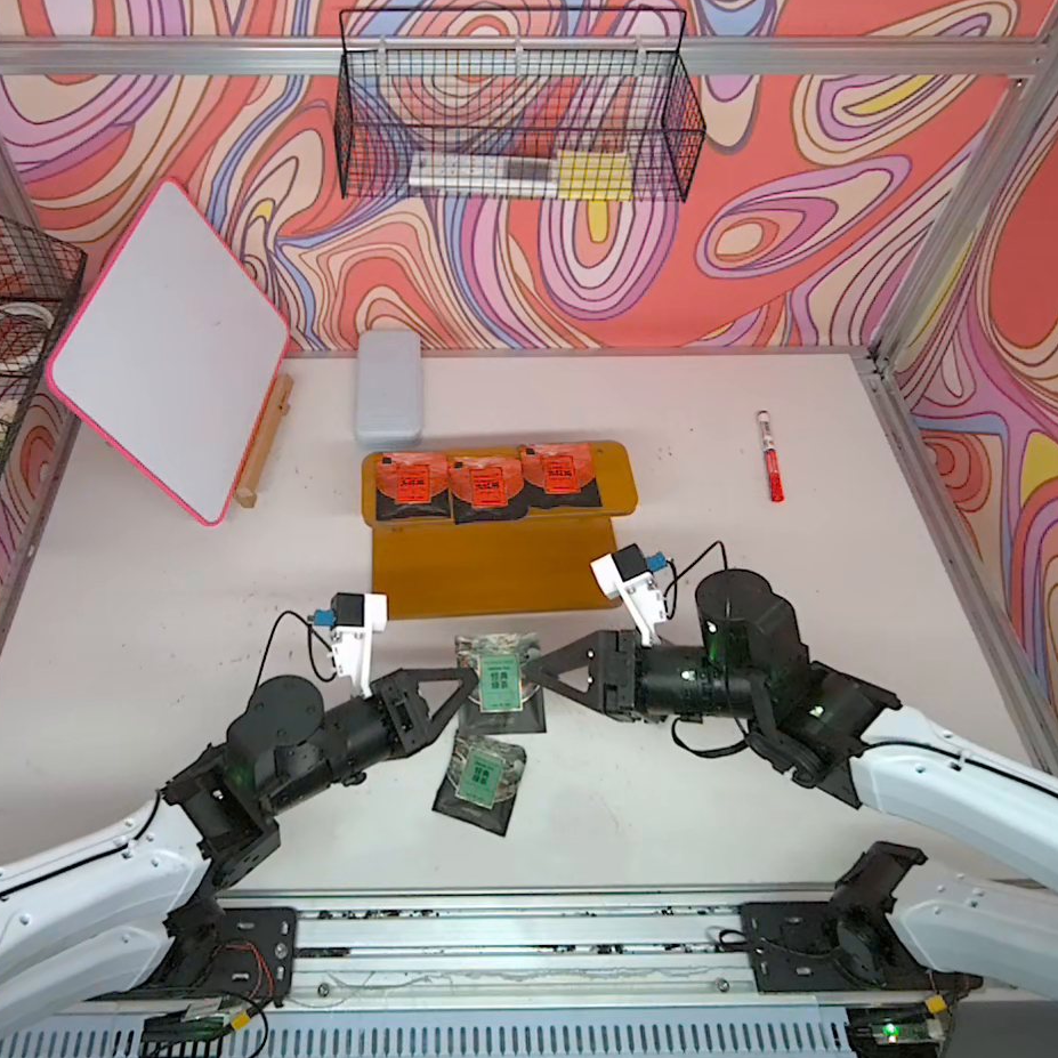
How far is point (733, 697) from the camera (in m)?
0.631
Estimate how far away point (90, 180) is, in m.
1.045
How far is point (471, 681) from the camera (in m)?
0.754
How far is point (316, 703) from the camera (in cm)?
62.3
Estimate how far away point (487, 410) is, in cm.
114.9
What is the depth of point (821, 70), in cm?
95.2
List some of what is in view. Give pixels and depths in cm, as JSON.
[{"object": "white plastic box", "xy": [388, 373], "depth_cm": 118.3}, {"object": "wooden whiteboard stand", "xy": [259, 455], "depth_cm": 105.0}]
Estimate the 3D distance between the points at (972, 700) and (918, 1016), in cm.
32.7
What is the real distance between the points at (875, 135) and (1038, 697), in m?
0.681
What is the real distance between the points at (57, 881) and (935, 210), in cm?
118.1
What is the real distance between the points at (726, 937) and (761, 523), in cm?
48.4
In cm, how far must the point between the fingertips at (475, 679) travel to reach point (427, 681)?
5.1
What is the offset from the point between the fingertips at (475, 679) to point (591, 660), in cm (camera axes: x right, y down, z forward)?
9.7, -3.2, -5.4
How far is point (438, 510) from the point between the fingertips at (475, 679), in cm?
19.4
